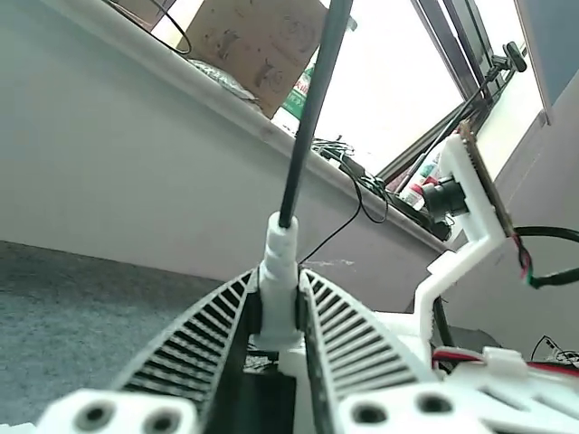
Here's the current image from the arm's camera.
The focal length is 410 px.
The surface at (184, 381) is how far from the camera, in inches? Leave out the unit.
3.3
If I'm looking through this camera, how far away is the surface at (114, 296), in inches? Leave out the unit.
17.8
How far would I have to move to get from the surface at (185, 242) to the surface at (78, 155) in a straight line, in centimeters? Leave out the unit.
21.5
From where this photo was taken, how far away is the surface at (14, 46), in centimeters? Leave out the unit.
36.4
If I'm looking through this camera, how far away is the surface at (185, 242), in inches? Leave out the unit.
24.6
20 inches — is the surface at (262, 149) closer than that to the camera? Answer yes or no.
no
